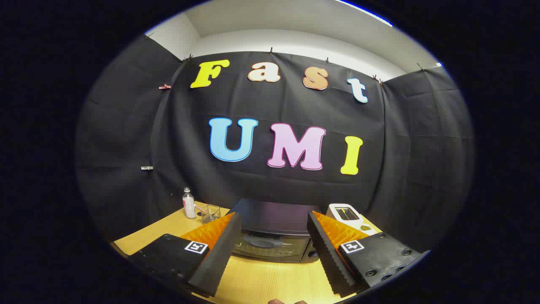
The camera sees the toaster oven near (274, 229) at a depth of thirty-four centimetres.
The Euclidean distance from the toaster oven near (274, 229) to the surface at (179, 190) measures eighty centimetres.
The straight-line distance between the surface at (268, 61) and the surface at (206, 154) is ninety-two centimetres.
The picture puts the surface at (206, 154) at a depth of eighty-two centimetres.
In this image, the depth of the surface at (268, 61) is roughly eighty-two centimetres.
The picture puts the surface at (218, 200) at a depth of eighty-two centimetres.
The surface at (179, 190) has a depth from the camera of seventy-eight centimetres.
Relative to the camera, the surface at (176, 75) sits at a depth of seventy-four centimetres.
